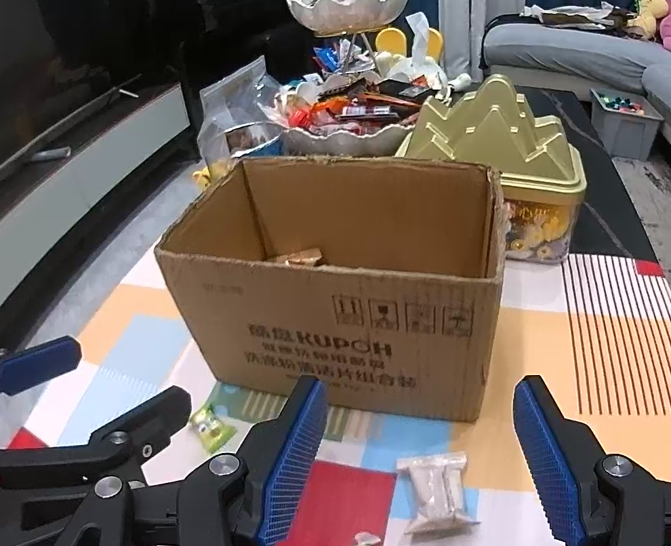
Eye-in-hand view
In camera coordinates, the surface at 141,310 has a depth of 473 mm.
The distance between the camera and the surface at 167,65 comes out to 1636 mm.
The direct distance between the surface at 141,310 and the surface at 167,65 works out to 1614 mm.
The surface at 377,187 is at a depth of 351 mm.
